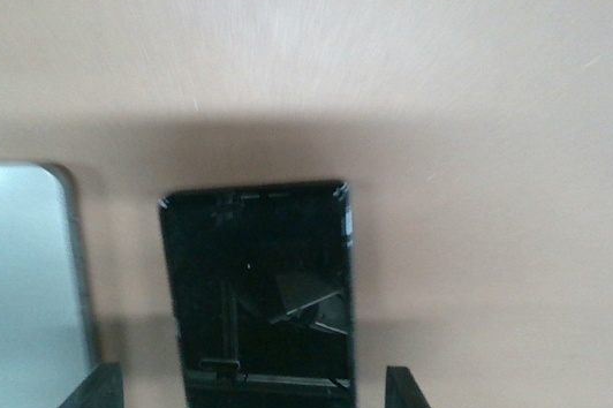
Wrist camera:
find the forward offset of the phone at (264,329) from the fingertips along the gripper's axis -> 0.4 in.
